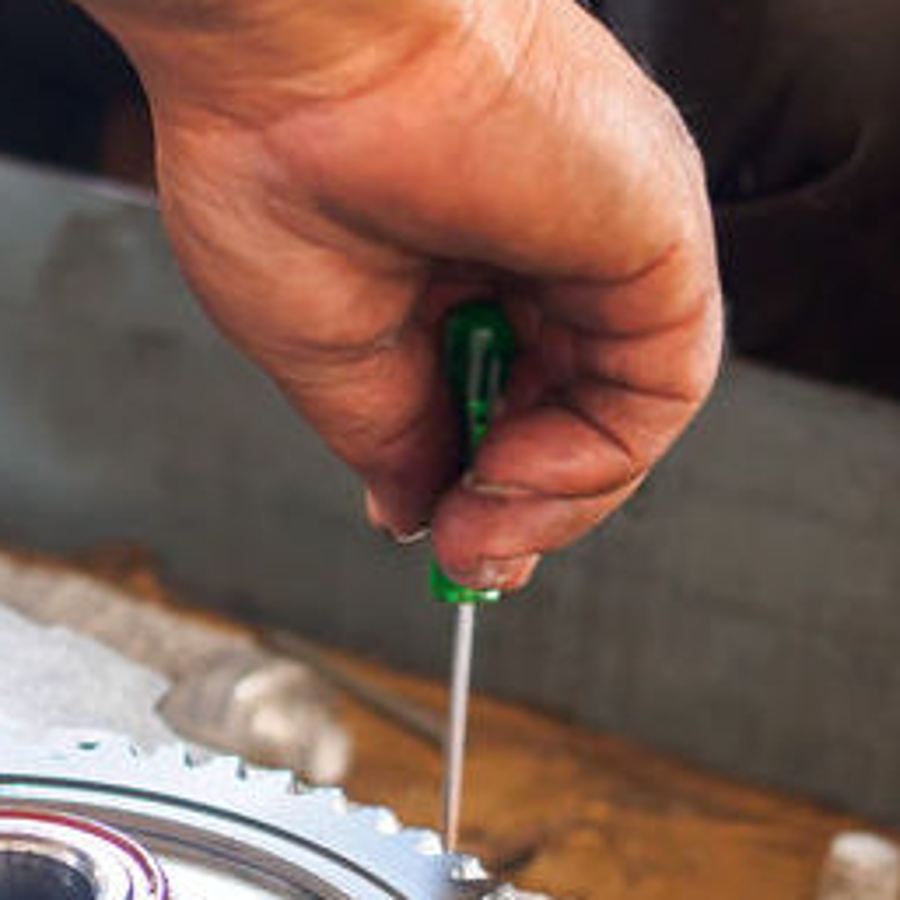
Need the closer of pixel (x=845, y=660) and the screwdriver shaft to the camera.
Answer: the screwdriver shaft
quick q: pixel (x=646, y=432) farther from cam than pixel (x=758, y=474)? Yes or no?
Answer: no
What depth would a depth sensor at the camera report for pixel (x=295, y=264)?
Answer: about 889mm
